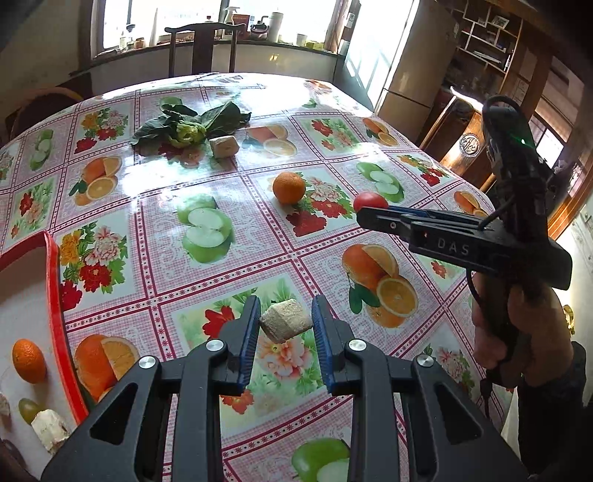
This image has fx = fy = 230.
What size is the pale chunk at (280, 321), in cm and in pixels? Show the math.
Physical span ≈ 2.4 cm
Edge pixels: (263, 331), (304, 309)
Span in the image = √((304 − 263)² + (331 − 309)²) = 47 px
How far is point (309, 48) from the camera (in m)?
1.185
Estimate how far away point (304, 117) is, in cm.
36.0
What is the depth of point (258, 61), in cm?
116.5
